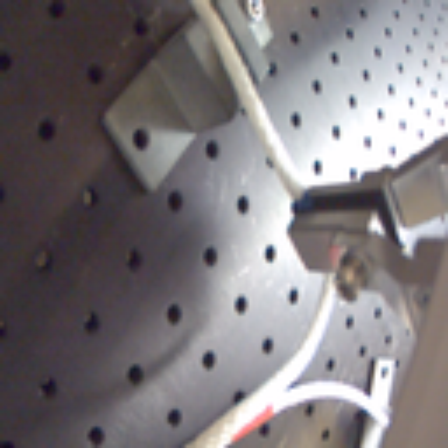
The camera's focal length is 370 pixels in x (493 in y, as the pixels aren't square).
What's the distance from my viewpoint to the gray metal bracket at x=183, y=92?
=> It's roughly 138 mm from the lens.
